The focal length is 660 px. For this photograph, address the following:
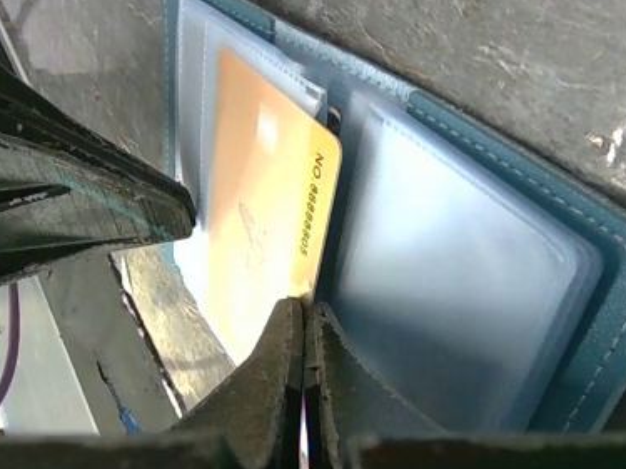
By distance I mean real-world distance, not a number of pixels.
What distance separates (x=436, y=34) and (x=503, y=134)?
23 millimetres

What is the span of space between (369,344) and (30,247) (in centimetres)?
11.1

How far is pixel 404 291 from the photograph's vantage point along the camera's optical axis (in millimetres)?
125

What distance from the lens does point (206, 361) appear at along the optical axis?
236mm

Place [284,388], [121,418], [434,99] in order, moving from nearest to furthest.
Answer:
[284,388] → [434,99] → [121,418]

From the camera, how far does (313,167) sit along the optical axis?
13.4 cm

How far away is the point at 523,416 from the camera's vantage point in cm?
10.8

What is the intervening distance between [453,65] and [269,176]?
0.05 m

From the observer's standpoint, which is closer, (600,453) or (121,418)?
(600,453)

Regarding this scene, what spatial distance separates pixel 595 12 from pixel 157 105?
164mm

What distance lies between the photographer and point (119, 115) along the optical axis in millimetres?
260

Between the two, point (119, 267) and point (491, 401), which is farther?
point (119, 267)

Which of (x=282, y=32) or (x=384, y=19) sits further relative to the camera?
(x=282, y=32)

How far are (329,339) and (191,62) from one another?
9.6 cm

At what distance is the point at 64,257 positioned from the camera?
190mm

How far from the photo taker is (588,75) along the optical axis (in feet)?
0.32

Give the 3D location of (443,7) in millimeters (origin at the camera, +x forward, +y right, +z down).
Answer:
(116, 23, -40)

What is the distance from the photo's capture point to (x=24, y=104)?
0.17 metres

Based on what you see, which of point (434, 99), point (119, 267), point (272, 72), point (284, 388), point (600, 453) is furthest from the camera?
point (119, 267)

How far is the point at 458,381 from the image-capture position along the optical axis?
11.6 cm

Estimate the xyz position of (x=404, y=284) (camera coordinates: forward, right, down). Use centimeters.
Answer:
(12.5, 1.8, 1.0)

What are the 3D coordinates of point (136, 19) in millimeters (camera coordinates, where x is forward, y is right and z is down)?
(228, -62, -75)

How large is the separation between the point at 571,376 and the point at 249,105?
91 mm
